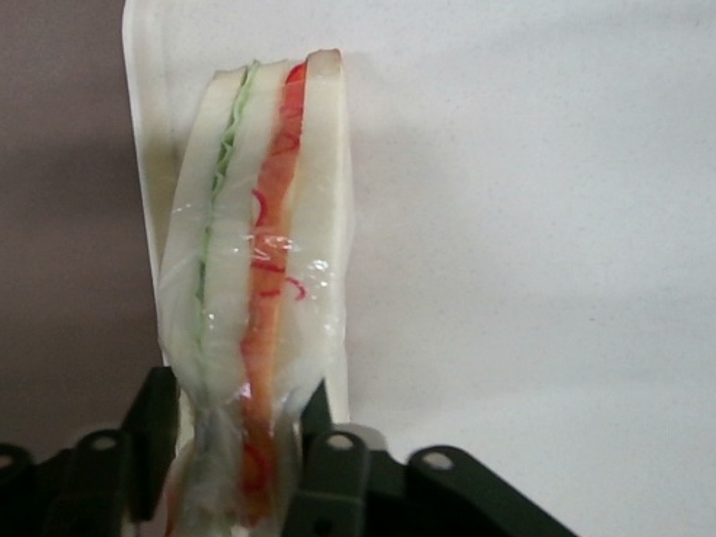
I'm trying to aim at the sandwich at x=255, y=296 — tell me the sideways and up/down shift.

Right by 0.6 centimeters / up by 3.8 centimeters

